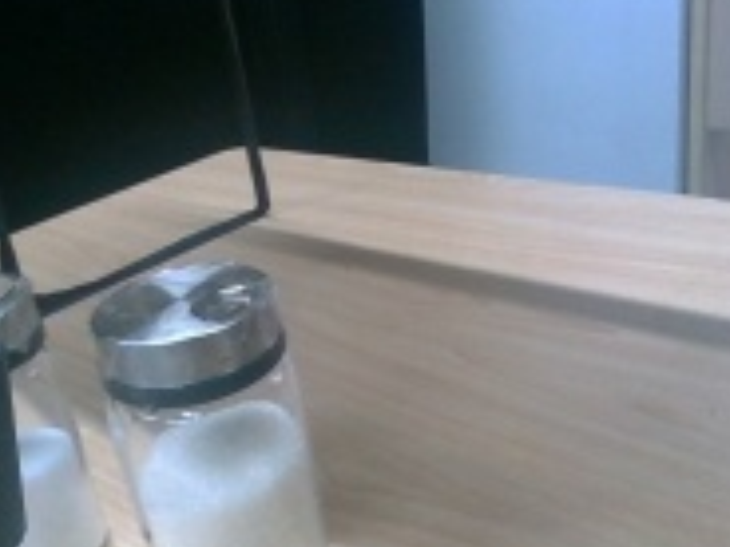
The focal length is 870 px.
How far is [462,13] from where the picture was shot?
1910 millimetres

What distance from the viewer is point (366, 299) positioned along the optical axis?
58.4cm

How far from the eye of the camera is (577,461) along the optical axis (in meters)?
0.389

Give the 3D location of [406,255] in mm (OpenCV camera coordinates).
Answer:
(30, -13, 651)

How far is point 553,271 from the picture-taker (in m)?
0.590

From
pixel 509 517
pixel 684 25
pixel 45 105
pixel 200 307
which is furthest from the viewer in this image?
pixel 684 25

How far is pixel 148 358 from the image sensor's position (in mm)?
273

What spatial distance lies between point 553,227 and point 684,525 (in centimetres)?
34.8

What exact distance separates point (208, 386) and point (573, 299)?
12.63 inches

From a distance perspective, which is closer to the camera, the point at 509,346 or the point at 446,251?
the point at 509,346

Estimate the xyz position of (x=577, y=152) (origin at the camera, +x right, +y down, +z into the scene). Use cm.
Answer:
(45.2, -25.6, 188.3)

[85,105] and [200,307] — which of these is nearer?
[200,307]

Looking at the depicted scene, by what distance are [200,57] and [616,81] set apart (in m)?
0.970

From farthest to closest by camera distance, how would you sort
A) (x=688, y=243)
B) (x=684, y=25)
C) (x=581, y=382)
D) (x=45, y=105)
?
(x=684, y=25), (x=45, y=105), (x=688, y=243), (x=581, y=382)

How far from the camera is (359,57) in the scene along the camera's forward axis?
154.3 cm

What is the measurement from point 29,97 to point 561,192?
0.596 meters

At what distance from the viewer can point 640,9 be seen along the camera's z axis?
5.555 feet

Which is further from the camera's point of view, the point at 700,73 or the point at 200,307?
the point at 700,73

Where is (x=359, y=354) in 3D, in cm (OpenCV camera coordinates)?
(-0.4, 4.9, 51.3)

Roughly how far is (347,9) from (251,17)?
221 millimetres

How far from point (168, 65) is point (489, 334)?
28.62 inches

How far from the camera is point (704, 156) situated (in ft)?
5.695

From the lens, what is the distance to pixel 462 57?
6.395 ft
